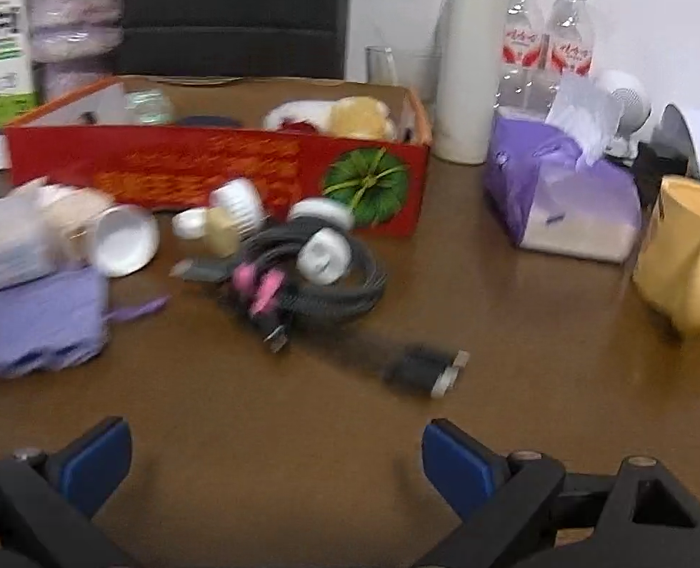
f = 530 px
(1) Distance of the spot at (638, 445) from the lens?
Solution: Approximately 217 millimeters.
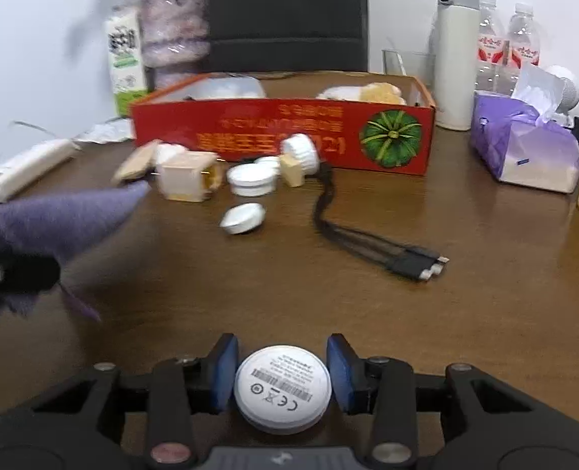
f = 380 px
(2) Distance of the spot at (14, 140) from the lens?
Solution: Approximately 933 millimeters.
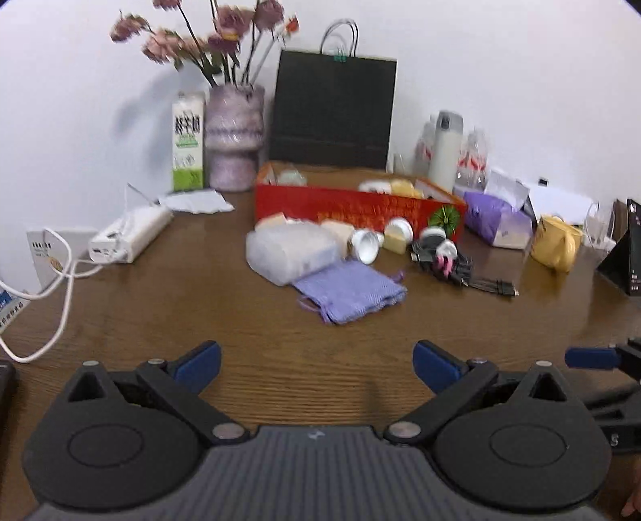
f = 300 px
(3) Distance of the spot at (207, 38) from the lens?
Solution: Approximately 412 millimeters.
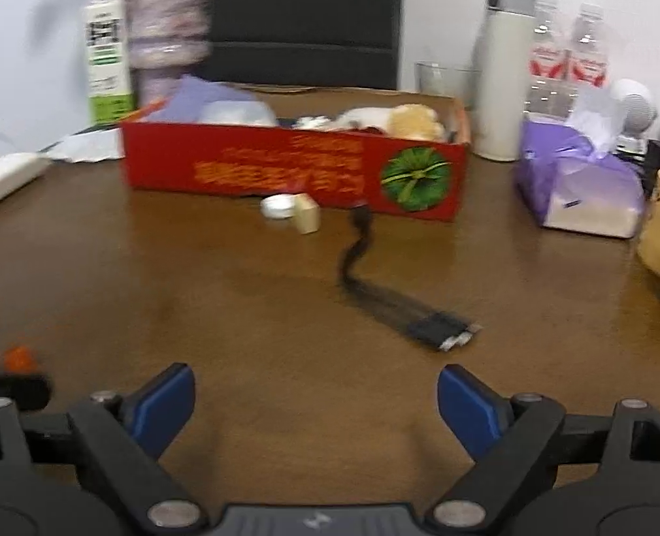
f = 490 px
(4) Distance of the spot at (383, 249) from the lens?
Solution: Approximately 363 millimeters.
